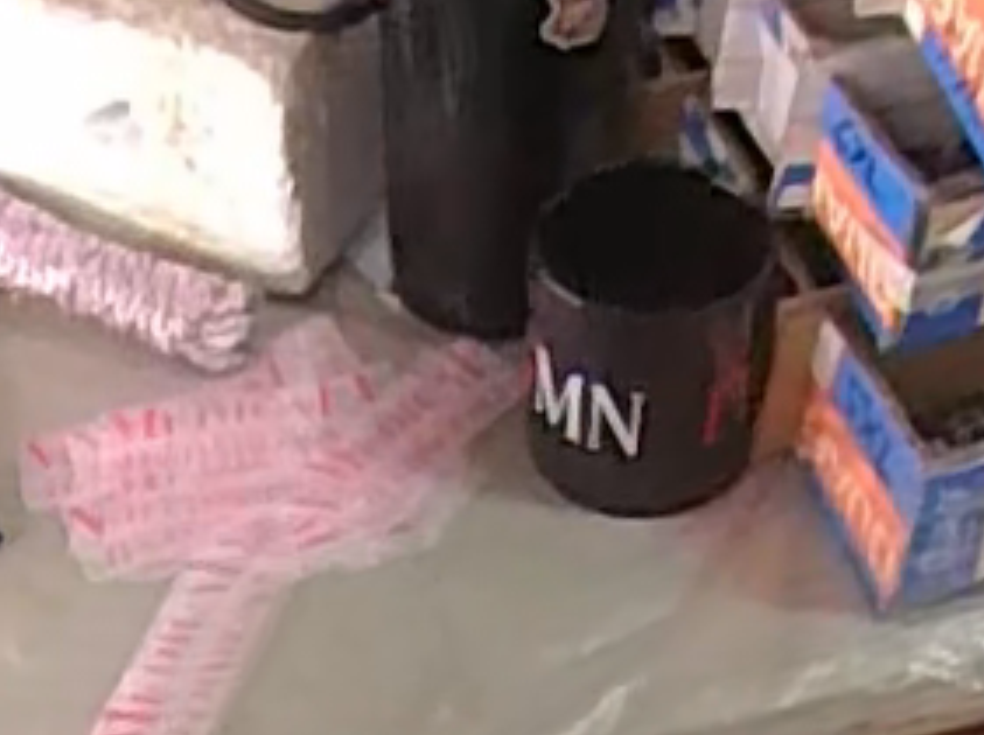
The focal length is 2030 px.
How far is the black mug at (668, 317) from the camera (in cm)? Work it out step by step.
Endpoints: (653, 160), (653, 518)
Actual span ≈ 12.2 cm
Span in the image = 518 - 160 = 358 px
Distance = focal length × actual span / span in the image = 2030 × 12.2 / 358 = 69.2 cm
